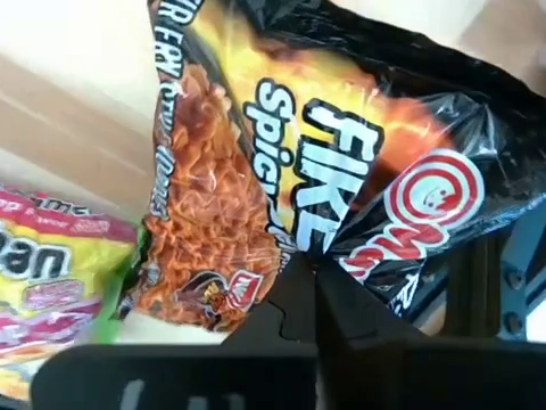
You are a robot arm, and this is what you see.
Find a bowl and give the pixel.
I can't see the bowl here.
the depth at the spot at <76, 126>? [centimetres]
Its depth is about 15.8 centimetres.
The wrapper @ <208, 205> is how far from the camera? [centimetres]
11.4 centimetres or so.
